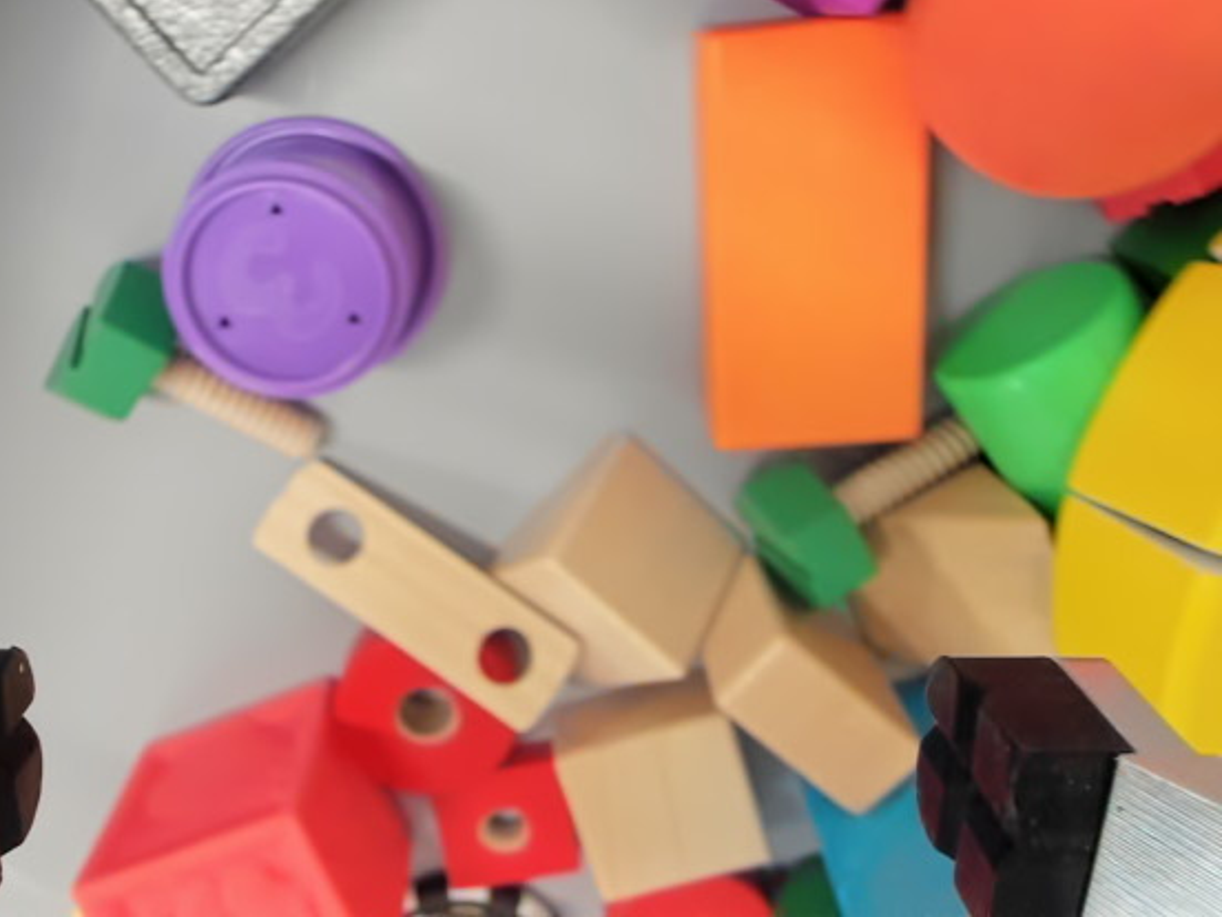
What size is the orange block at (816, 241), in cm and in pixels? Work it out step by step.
Actual span: about 9.0 cm
Opposite edges: (812, 22), (821, 443)
Span in the image = sqrt((821 - 812)^2 + (443 - 22)^2) = 421 px
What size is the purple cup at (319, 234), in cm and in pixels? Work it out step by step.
Actual span: about 6.4 cm
Opposite edges: (243, 388), (370, 134)
Span in the image = sqrt((370 - 243)^2 + (388 - 134)^2) = 284 px
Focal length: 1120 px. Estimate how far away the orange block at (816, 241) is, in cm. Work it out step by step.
Depth = focal length * actual span / span in the image = 1120 * 9.0 / 421 = 23.9 cm
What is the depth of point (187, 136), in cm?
24.9
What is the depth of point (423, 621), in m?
0.270
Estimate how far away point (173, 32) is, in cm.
21.9
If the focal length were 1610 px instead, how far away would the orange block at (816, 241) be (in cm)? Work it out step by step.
Depth = focal length * actual span / span in the image = 1610 * 9.0 / 421 = 34.4 cm
